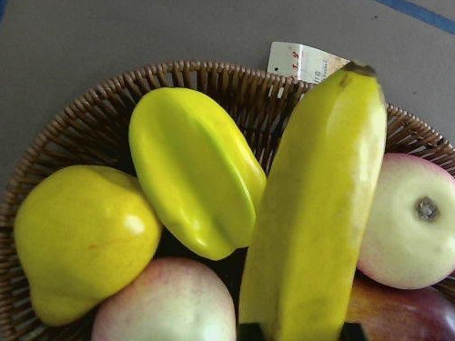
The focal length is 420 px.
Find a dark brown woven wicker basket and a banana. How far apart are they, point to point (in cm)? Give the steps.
Dark brown woven wicker basket: pixel (87, 134), depth ≈ 24.7 cm
Banana: pixel (311, 217), depth ≈ 11.7 cm
Offset across the image ≈ 11.7 cm
Depth offset = 24.7 - 11.7 = 13.0 cm
Straight-line distance = √(offset across the image² + depth offset²) = √(11.7² + 13.0²) = 17.5 cm
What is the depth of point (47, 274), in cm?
19.8
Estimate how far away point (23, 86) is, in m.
0.27
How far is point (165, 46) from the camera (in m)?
0.29
